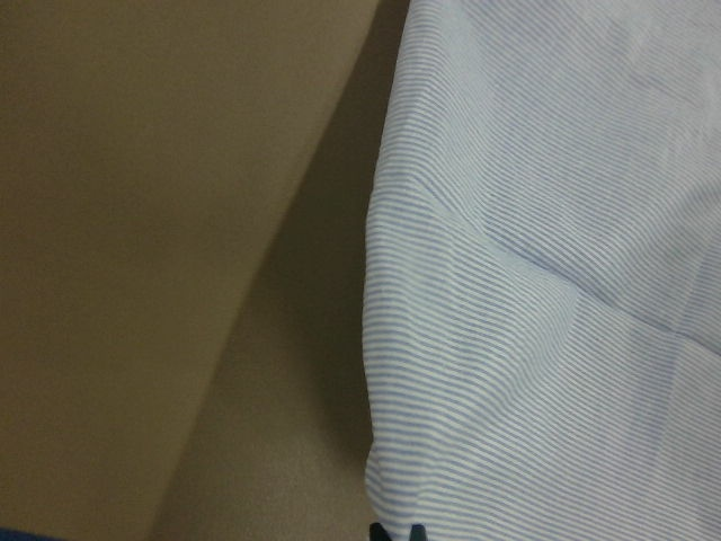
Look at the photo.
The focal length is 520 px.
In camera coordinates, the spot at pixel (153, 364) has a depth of 0.21 m.
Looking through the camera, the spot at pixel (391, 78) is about 0.24 m away.
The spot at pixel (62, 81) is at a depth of 0.20 m.
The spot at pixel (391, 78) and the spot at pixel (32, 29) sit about 0.14 m from each other.
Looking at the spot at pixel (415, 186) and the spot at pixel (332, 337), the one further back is the spot at pixel (332, 337).
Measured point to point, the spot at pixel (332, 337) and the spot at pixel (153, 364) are 0.08 m apart.
